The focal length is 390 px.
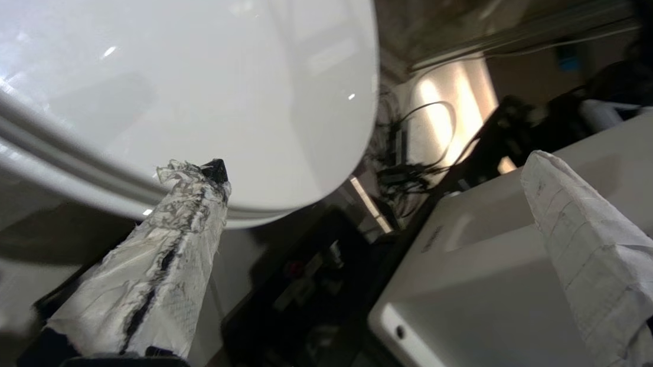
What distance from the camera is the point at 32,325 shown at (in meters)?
0.508

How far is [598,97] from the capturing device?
502mm

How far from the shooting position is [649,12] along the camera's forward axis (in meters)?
0.440

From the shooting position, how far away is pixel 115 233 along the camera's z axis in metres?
0.593

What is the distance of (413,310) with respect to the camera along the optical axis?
303 mm

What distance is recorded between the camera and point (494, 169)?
0.521 metres

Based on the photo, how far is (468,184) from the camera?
49.8 cm

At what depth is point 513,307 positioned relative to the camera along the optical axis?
25.6cm

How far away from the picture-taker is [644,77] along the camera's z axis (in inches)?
18.21
